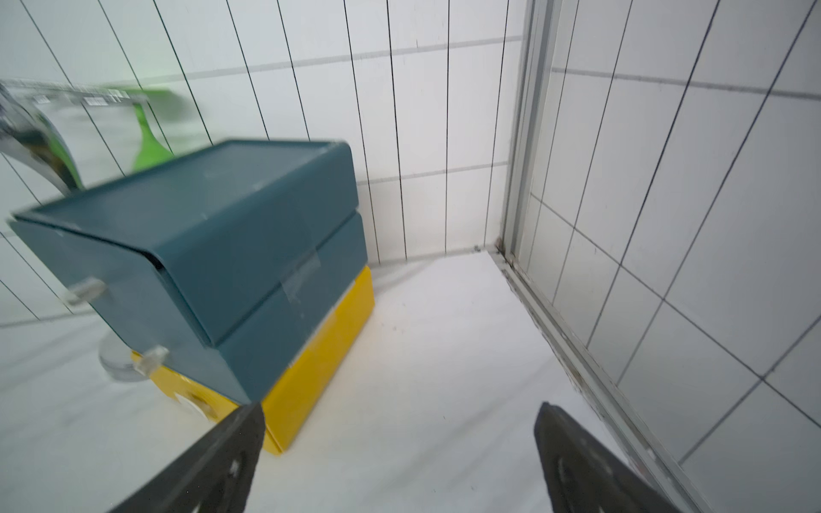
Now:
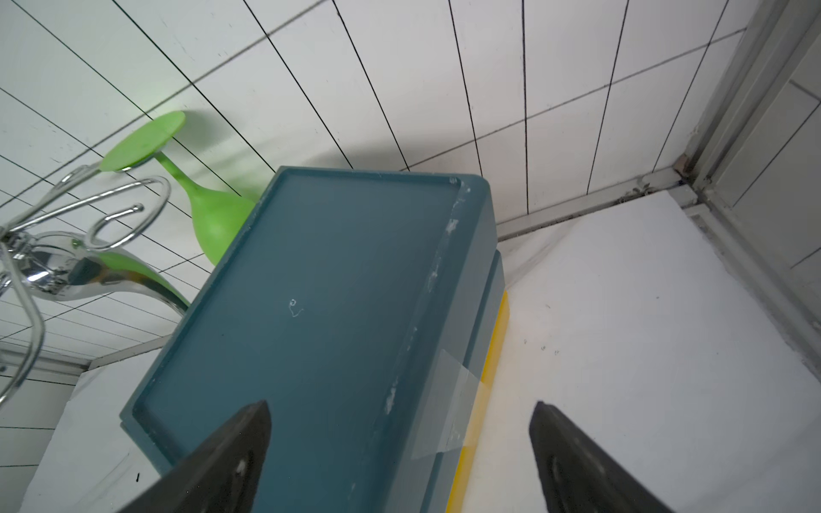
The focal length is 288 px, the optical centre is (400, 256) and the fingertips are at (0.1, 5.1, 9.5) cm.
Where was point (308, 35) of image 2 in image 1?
[273, 82]
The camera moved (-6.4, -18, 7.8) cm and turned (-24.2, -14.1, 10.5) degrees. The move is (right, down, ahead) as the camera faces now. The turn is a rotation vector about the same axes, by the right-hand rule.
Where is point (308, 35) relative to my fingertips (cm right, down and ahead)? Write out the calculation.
Match in image 1: (273, 82)
Lens distortion: small, but non-square pixels can throw off triangulation
Depth by eye ≈ 22.6 cm
Right of the camera ≈ -7.3 cm
Down from the camera ≈ -16.2 cm
From the fingertips = (right, down, depth) - fingertips = (-7.3, -16.2, 22.6) - (0.1, 5.1, 9.5) = (-7.4, -21.3, 13.1) cm
Is that point where the fingertips would close? no
